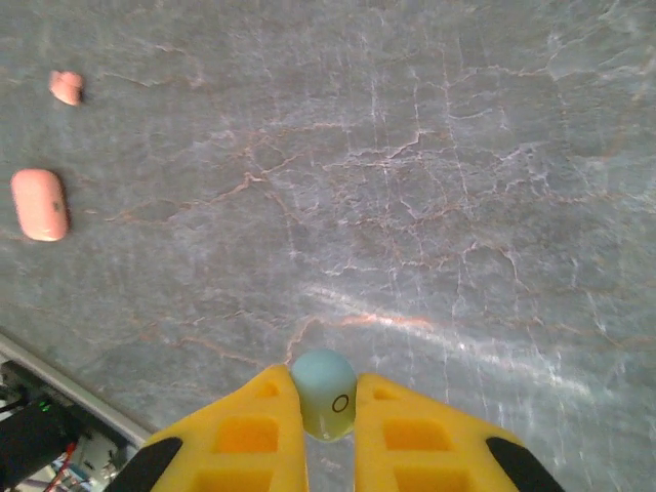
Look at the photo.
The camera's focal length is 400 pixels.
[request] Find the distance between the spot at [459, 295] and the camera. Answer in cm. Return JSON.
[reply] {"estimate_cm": 20.0}
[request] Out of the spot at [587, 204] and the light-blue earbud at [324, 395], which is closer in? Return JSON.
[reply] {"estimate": "light-blue earbud at [324, 395]"}
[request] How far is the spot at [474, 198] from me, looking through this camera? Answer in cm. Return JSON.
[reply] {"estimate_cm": 18.6}
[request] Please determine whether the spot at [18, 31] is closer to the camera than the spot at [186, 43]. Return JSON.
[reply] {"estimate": false}
